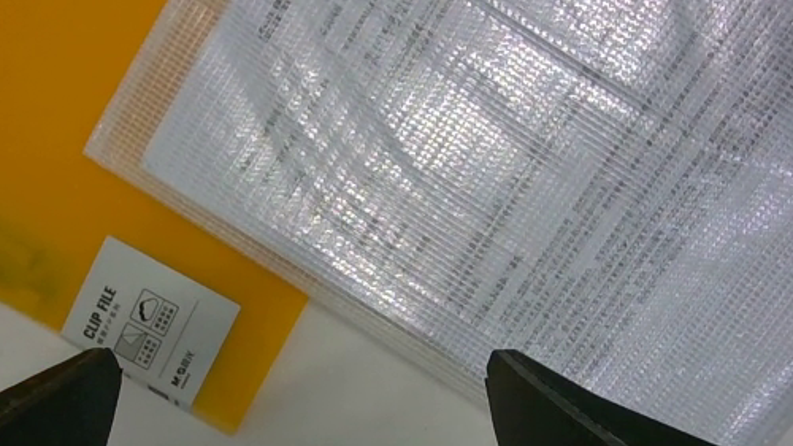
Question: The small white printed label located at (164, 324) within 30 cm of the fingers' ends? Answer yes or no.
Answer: Yes

